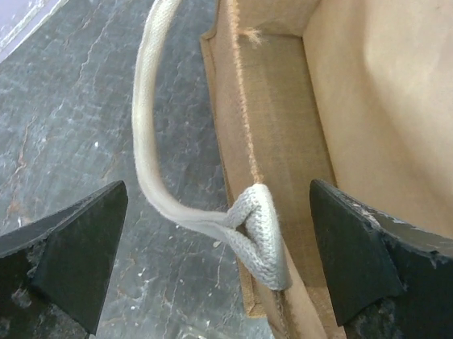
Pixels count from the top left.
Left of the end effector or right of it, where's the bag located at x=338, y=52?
The bag located at x=338, y=52? right.
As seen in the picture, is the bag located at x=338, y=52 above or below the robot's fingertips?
The bag located at x=338, y=52 appears above the robot's fingertips in the picture.
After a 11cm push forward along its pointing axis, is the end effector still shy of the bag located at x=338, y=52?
yes
